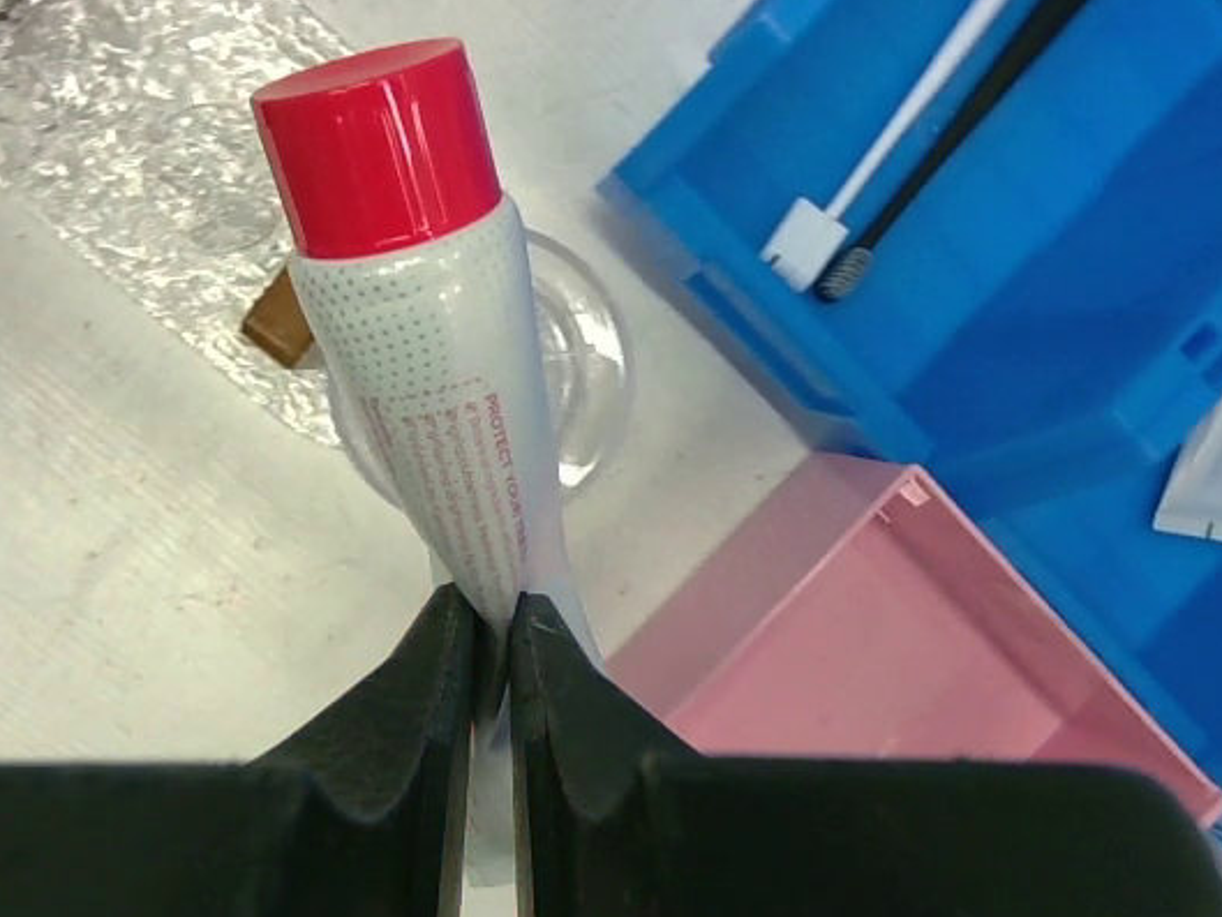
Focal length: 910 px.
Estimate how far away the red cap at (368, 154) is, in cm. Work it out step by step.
True size ≈ 2.5 cm
Opposite edges: (275, 181), (482, 122)
Size in pixels = √((482 - 275)² + (181 - 122)²) = 215 px
Depth = focal length × true size / size in pixels = 910 × 2.5 / 215 = 10.6 cm
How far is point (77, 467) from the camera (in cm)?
32.9
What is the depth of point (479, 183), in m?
0.11
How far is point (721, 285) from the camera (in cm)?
29.6
